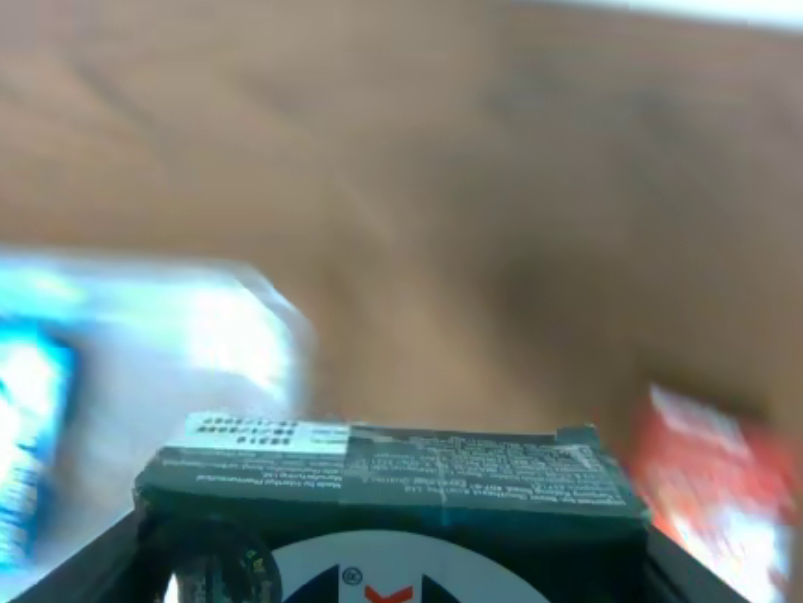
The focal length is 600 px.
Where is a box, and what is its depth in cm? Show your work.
Location: (345, 539)
Endpoints: (140, 533), (644, 548)
Size in the image = √((644 - 140)² + (548 - 533)²) = 504 px
True size ≈ 6.4 cm
Depth = focal length × true size / size in the image = 600 × 6.4 / 504 = 7.6 cm
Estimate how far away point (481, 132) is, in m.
0.35
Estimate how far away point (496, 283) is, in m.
0.33
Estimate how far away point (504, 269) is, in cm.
32.8
